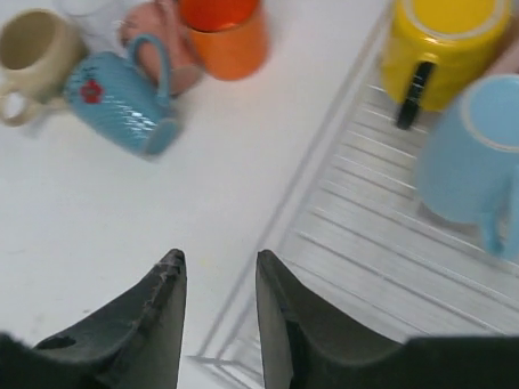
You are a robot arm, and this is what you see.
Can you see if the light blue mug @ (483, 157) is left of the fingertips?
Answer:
no
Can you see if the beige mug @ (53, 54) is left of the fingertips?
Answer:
yes
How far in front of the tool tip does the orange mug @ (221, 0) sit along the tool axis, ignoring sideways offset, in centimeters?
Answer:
Around 40.1 cm to go.
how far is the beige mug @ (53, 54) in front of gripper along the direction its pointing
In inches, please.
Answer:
13.4 in in the pointing direction.
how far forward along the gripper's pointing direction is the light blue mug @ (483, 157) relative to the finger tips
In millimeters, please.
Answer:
Looks like 122 mm.
